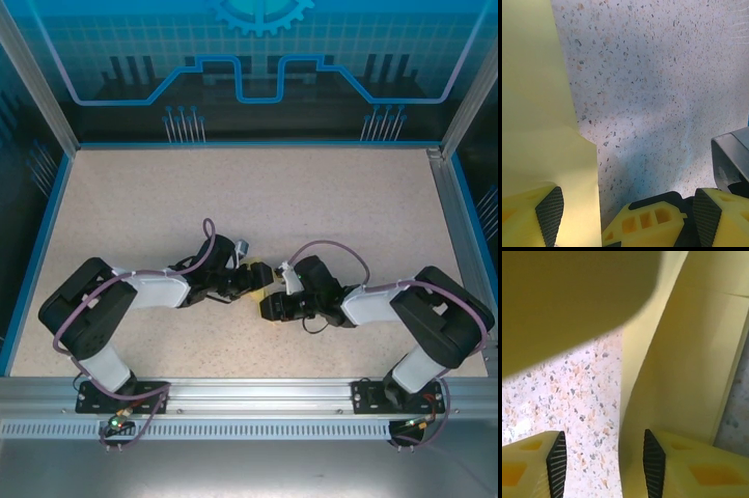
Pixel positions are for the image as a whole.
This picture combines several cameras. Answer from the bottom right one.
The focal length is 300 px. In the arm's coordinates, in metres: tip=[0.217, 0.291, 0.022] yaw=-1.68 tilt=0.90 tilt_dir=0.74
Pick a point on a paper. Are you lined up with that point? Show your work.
Paper: pixel (690, 363)
Going straight down, the gripper lands at: (635, 436)
Gap right in the picture ≈ 0.021 m
Gap up in the picture ≈ 0.025 m
Picture right, in the arm's axes = (cos(yaw), sin(yaw)) = (cos(-1.68), sin(-1.68)) = (-0.109, -0.994)
Picture up, in the arm's axes = (-sin(yaw), cos(yaw)) = (0.994, -0.109)
Move = gap right × picture right + gap up × picture up = 0.021 × (-0.109, -0.994) + 0.025 × (0.994, -0.109) = (0.023, -0.024) m
Goal = tip + move = (0.217, 0.291) + (0.023, -0.024) = (0.240, 0.267) m
Distance to move = √(0.023² + (-0.024)²) = 0.033 m
Lined up (within 0.02 m)? 0.033 ≥ 0.02, so no
